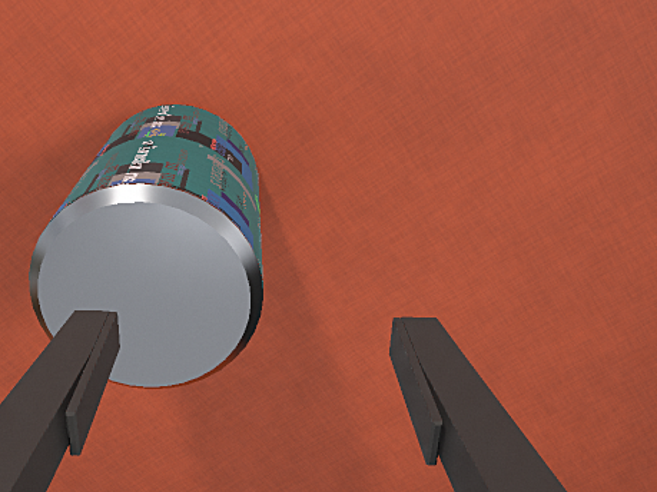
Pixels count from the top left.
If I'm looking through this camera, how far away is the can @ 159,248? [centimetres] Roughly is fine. 19
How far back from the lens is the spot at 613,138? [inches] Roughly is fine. 12
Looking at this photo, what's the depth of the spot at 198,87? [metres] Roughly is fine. 0.27
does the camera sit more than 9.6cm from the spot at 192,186 Yes.
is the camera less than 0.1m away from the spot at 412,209 No.
